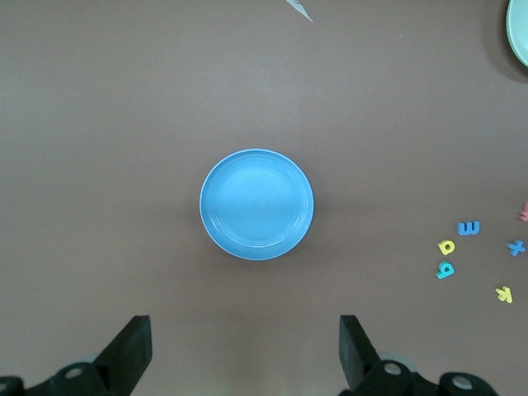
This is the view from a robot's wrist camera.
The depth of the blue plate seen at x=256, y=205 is 57.3 centimetres.
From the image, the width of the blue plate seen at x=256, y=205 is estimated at 19.7 centimetres.
